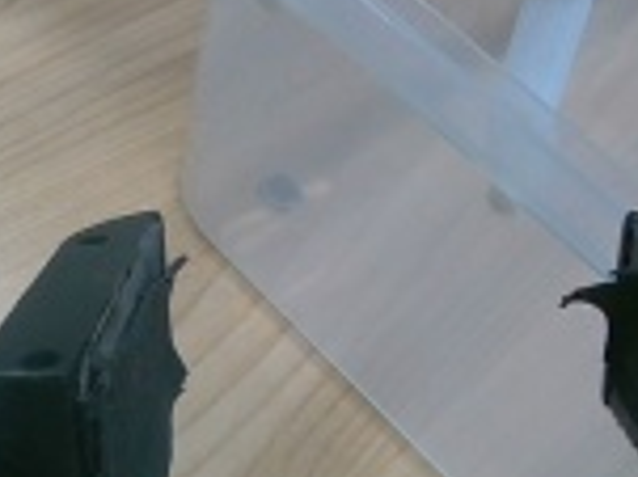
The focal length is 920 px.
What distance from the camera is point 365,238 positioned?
0.648 ft

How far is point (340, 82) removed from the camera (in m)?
0.180

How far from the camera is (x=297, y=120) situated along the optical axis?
0.195 meters

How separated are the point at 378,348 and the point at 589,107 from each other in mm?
147

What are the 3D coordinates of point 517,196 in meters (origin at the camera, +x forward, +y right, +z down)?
(0.154, 0.033, -0.007)

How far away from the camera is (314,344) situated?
0.231 meters

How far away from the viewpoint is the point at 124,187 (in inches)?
9.83

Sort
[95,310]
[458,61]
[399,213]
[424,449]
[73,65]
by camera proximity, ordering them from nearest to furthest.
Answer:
1. [95,310]
2. [458,61]
3. [399,213]
4. [424,449]
5. [73,65]

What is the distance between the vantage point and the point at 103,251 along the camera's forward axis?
0.323ft

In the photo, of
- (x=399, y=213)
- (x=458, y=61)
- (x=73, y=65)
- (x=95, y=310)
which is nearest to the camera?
(x=95, y=310)

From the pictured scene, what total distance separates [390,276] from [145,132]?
0.325 ft

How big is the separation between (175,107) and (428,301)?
11.4cm

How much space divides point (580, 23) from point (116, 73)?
16.0 cm

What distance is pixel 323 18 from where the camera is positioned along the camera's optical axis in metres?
0.165

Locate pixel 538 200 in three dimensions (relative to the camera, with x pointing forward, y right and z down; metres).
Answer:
(0.150, 0.036, -0.006)

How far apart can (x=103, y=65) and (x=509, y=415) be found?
15.9cm

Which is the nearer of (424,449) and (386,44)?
(386,44)

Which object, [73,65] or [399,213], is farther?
[73,65]

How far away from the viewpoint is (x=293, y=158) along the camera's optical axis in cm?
20.2

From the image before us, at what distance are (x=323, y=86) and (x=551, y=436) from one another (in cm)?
8.4

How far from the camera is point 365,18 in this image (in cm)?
15.9

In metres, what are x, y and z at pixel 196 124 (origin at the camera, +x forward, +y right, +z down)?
(0.225, -0.030, -0.027)

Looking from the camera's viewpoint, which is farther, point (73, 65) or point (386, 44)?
point (73, 65)
